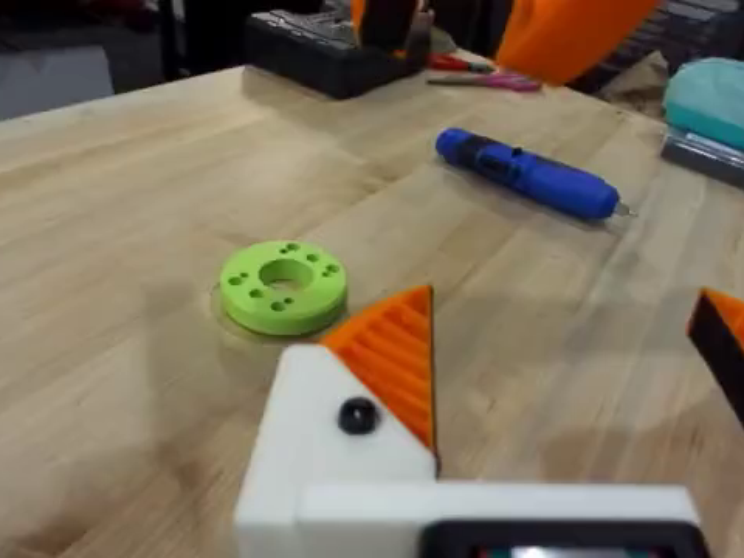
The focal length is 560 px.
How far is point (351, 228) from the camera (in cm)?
49.6
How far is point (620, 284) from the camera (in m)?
0.510
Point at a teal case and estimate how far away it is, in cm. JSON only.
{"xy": [741, 103], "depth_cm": 74.0}
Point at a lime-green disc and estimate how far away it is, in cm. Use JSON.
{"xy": [284, 279], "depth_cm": 42.0}
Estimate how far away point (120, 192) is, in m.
0.472
